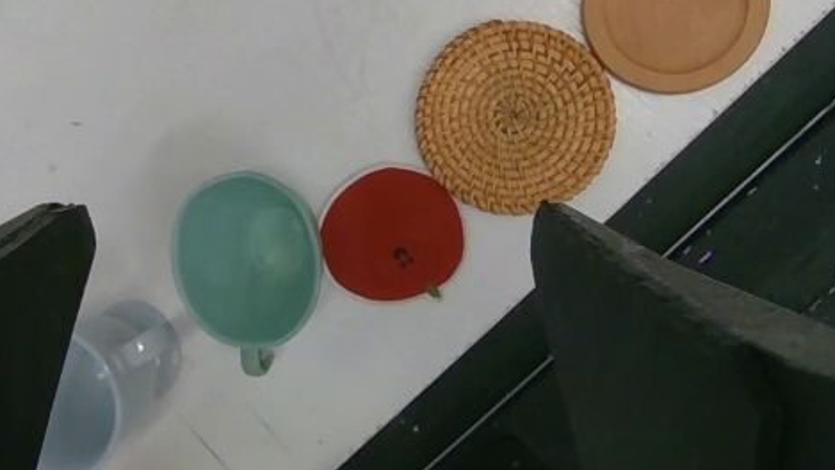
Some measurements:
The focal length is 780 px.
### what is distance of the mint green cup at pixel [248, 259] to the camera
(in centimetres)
46.7 cm

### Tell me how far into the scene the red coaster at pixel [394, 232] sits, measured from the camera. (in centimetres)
45.1 cm

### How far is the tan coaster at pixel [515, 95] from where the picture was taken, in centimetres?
42.5 cm

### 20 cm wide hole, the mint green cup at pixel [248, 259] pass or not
yes

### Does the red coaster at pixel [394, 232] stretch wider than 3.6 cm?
yes

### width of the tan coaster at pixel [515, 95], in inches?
4.2 in

